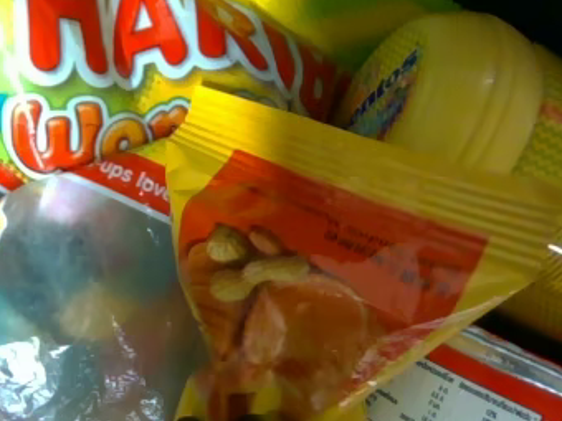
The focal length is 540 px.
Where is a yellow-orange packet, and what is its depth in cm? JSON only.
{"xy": [356, 245], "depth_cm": 8.8}
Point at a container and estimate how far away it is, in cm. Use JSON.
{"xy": [461, 91], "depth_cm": 10.1}
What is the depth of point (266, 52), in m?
0.116
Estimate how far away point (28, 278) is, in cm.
11.3
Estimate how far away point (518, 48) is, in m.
0.104
